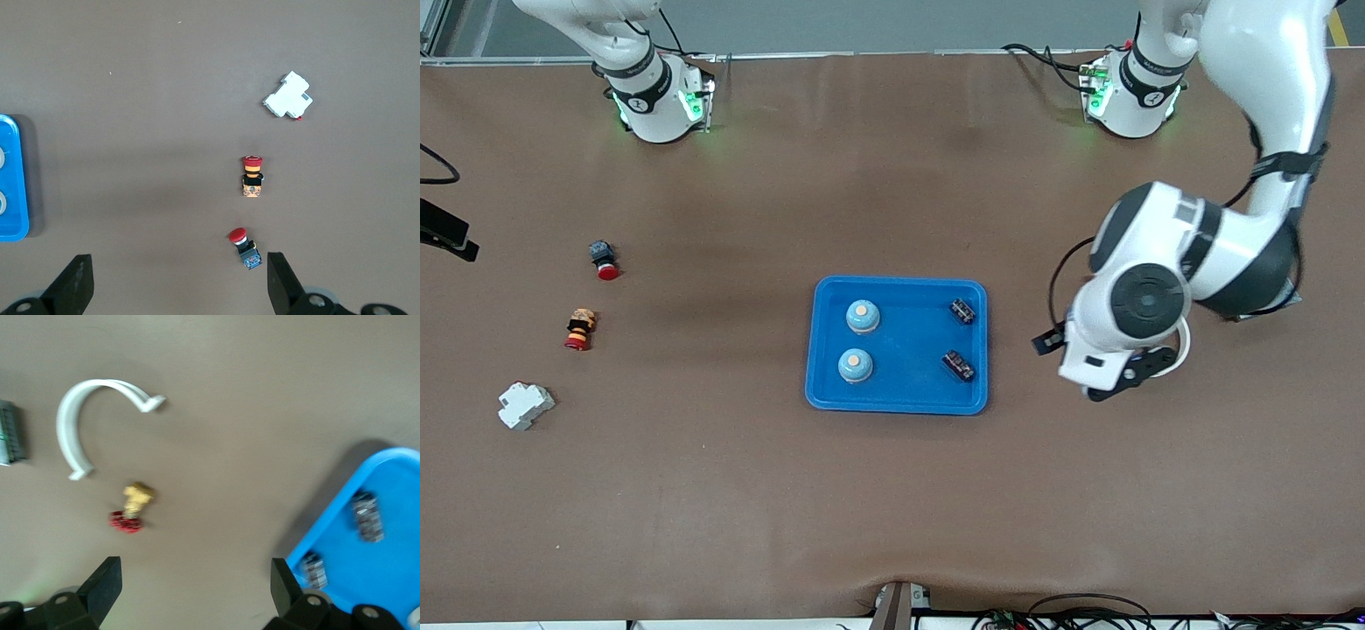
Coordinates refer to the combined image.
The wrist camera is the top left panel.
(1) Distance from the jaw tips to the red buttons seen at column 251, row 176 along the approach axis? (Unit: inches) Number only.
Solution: 16
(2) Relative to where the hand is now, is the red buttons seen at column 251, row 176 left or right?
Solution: right
